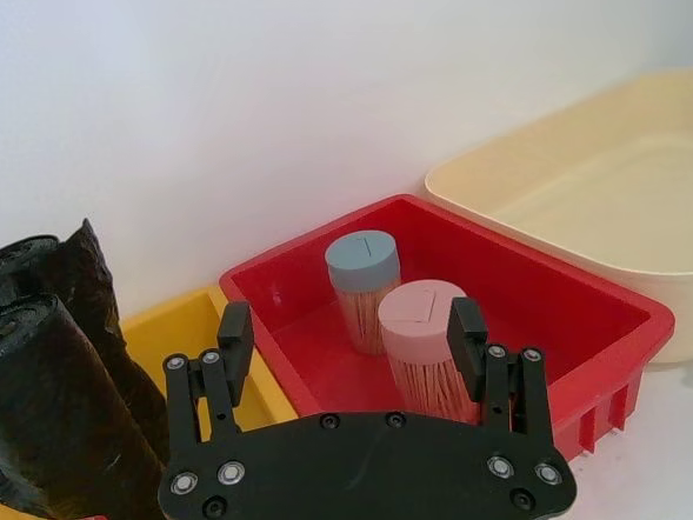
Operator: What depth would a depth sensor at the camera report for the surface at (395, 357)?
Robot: 25.0 cm
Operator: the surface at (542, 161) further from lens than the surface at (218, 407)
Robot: Yep
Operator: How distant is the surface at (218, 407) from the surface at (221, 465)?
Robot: 3.1 cm
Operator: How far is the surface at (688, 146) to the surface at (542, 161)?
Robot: 16.7 cm
